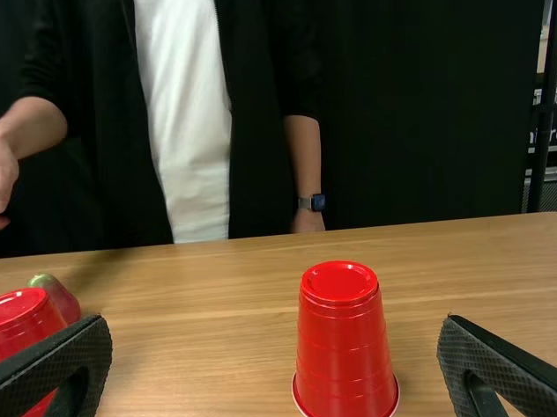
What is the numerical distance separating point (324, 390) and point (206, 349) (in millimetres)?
164

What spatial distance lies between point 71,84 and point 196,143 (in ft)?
0.830

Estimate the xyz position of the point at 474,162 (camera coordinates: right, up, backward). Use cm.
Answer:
(45.5, 10.8, -79.5)

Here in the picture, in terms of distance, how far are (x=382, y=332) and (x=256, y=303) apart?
0.721 ft

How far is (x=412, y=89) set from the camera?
740 mm

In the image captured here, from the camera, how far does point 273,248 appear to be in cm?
59.5

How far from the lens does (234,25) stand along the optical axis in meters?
0.568

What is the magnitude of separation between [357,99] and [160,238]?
0.504 metres

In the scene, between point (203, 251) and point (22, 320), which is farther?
point (203, 251)

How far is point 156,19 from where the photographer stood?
0.564 meters

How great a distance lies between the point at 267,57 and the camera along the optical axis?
1.978 ft

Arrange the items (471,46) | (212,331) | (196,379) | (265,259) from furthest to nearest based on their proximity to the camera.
1. (471,46)
2. (265,259)
3. (212,331)
4. (196,379)

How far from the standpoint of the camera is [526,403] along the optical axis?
0.208 ft

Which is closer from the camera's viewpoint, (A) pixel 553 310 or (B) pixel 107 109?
(A) pixel 553 310

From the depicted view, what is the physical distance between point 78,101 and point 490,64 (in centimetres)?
84.3

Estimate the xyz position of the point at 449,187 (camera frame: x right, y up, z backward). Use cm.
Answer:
(40.5, 4.9, -81.0)

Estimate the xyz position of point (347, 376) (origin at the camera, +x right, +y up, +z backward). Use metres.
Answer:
(0.051, -0.125, -0.253)

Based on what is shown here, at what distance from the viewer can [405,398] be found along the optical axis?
0.294 metres

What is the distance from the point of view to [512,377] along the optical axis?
0.066 meters

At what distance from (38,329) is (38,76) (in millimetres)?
488

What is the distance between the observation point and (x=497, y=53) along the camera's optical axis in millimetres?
732

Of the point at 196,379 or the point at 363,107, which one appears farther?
the point at 363,107

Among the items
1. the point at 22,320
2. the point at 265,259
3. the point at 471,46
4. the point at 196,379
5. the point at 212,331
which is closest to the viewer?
the point at 22,320
